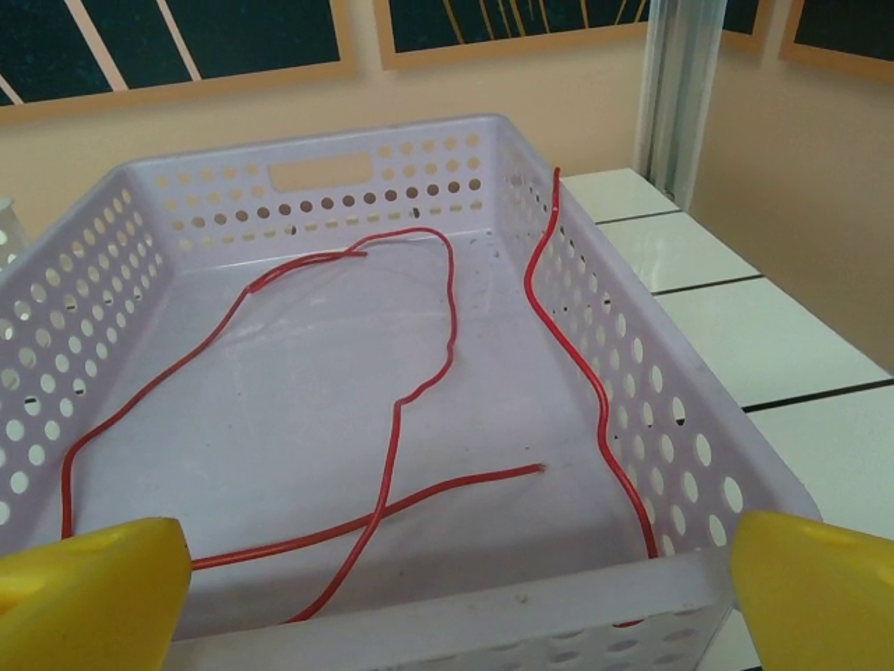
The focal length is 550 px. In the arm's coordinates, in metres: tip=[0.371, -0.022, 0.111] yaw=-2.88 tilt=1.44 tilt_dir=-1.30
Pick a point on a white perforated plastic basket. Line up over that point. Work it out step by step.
White perforated plastic basket: pixel (256, 446)
Going straight down, the gripper lands at: (468, 609)
Error right in the picture ≈ -0.099 m
Error up in the picture ≈ 0.124 m
Picture right, in the arm's axes = (cos(yaw), sin(yaw)) = (cos(-2.88), sin(-2.88)) = (-0.966, -0.259)
Picture up, in the arm's axes = (-sin(yaw), cos(yaw)) = (0.259, -0.966)
Move = error right × picture right + error up × picture up = -0.099 × (-0.966, -0.259) + 0.124 × (0.259, -0.966) = (0.128, -0.094) m
Goal = tip + move = (0.371, -0.022) + (0.128, -0.094) = (0.499, -0.116) m
Distance to move = √(0.128² + (-0.094)²) = 0.159 m
Lined up to begin with (within 0.02 m)? 0.159 ≥ 0.02, so no
